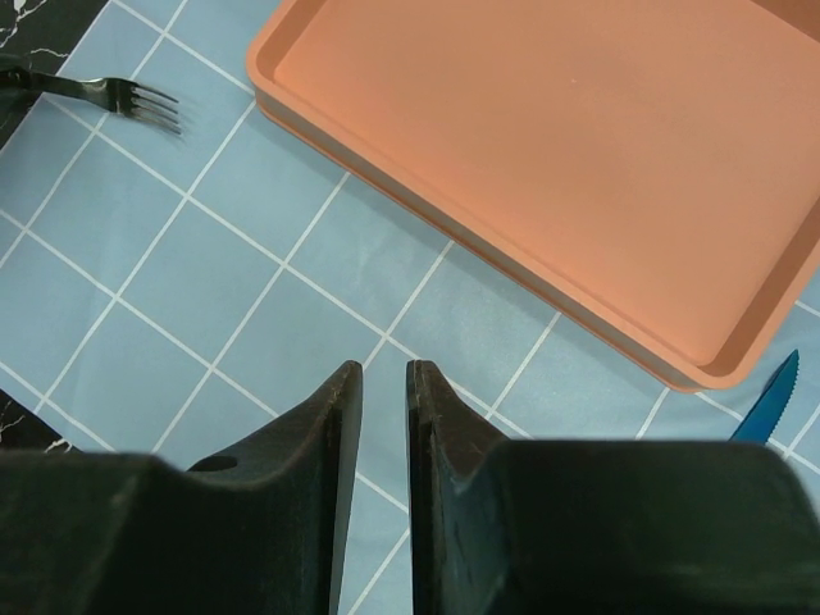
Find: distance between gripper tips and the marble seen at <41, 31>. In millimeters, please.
383 millimeters
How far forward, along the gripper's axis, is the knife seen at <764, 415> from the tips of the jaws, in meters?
0.06 meters
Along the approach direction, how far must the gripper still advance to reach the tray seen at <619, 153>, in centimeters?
19 centimeters
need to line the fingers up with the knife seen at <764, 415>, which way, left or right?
right
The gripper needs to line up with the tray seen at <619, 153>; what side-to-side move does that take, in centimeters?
right by 14 centimeters
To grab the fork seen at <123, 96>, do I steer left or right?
left
